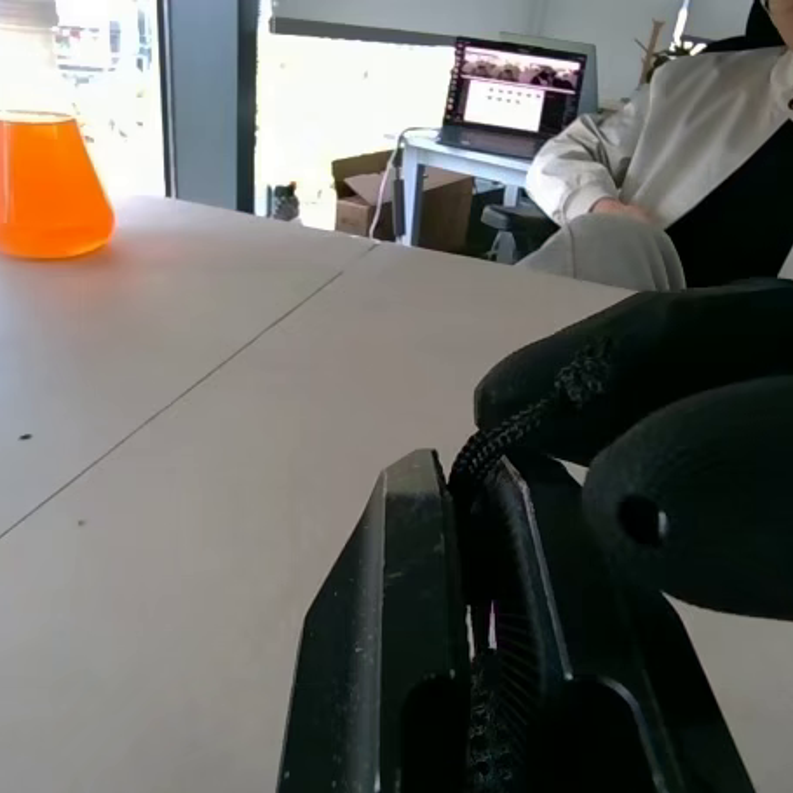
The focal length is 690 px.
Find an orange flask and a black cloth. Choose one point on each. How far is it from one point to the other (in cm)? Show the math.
Orange flask: pixel (40, 204), depth: about 49.3 cm
Black cloth: pixel (788, 173), depth: about 89.5 cm
Offset across the image: about 79.5 cm
Depth offset = 89.5 - 49.3 = 40.2 cm
Total distance = sqrt(offset across the image^2 + depth offset^2) = sqrt(79.5^2 + 40.2^2) = 89.1 cm
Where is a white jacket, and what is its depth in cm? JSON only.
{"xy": [710, 108], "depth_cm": 96.8}
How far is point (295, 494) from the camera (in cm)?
29.7
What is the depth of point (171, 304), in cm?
46.8
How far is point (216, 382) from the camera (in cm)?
37.8
